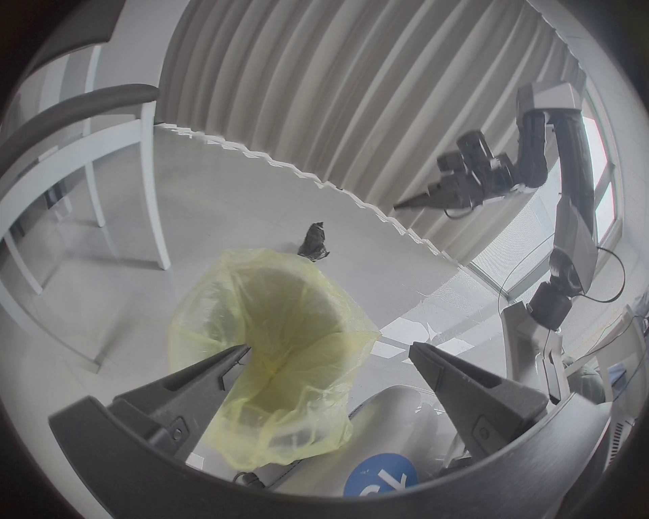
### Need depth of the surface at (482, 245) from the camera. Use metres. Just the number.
1.154

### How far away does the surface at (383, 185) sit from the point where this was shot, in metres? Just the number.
1.235

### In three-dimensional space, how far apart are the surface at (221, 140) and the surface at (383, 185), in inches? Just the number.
55.2

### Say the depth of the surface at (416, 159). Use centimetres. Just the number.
104.8

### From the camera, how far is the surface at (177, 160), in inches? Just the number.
30.6

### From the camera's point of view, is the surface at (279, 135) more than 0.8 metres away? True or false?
true

